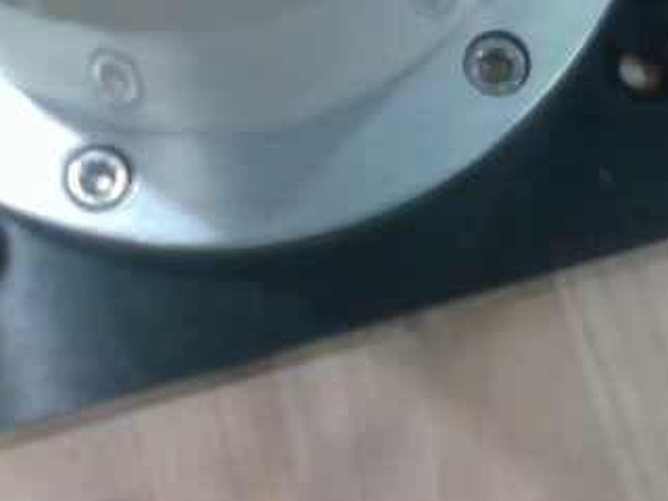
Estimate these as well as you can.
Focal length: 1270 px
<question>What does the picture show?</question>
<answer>A blurry close-up of a round silver metal part with bolts, on a black plate that sits on a light wood-grain surface.</answer>
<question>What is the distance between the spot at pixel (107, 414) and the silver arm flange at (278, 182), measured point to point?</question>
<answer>Somewhere around 41 mm.</answer>
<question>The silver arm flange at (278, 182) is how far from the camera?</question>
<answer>Maybe 165 mm.</answer>
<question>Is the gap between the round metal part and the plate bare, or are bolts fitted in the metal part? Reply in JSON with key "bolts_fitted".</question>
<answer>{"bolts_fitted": true}</answer>
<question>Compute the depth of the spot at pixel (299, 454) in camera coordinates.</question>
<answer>Roughly 175 mm.</answer>
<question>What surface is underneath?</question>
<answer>It is a light brown surface with a wood grain.</answer>
